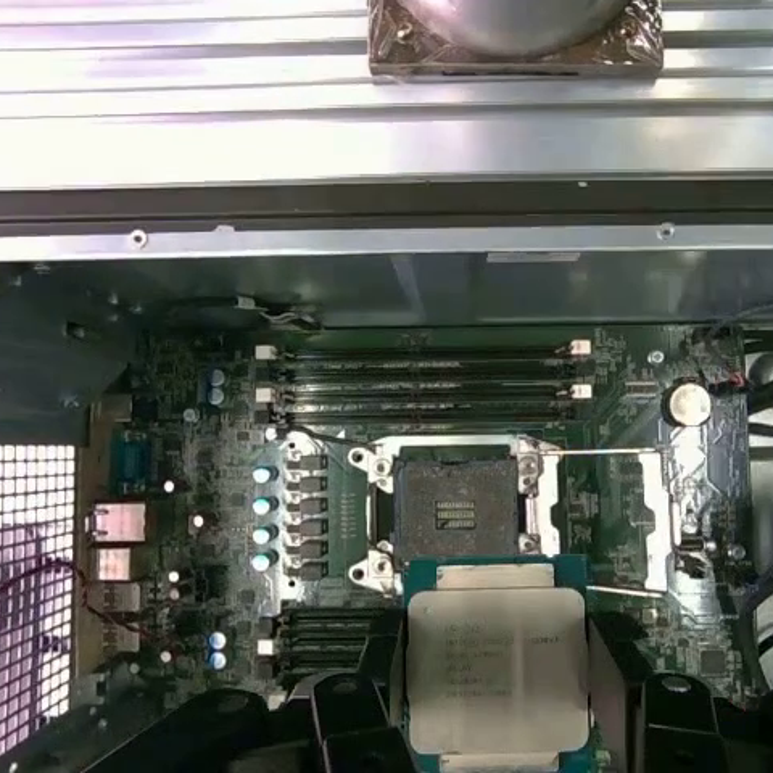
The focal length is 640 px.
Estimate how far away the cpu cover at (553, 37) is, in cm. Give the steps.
Real size ~ 15.4 cm
Edge pixels: (369, 37), (661, 37)
Apparent size = 661 - 369 = 292 px
Depth = focal length * real size / apparent size = 640 * 15.4 / 292 = 33.8 cm
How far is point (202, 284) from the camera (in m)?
0.24
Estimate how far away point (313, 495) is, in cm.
30.7
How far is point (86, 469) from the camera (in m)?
0.28
